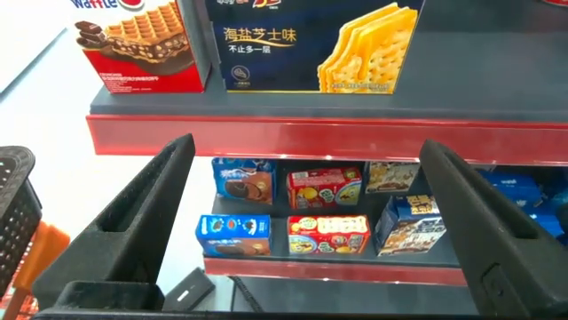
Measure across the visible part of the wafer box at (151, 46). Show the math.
True span ~ 9.1 cm
Opposite edges: (82, 46), (191, 46)
Span in pixels = 191 - 82 = 109 px
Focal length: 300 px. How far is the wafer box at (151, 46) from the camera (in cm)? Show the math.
Distance = focal length * true span / span in pixels = 300 * 9.1 / 109 = 25.0 cm
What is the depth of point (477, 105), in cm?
26.8
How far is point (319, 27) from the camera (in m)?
0.223
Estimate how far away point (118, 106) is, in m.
0.277
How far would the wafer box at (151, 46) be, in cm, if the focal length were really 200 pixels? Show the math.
Distance = focal length * true span / span in pixels = 200 * 9.1 / 109 = 16.7 cm
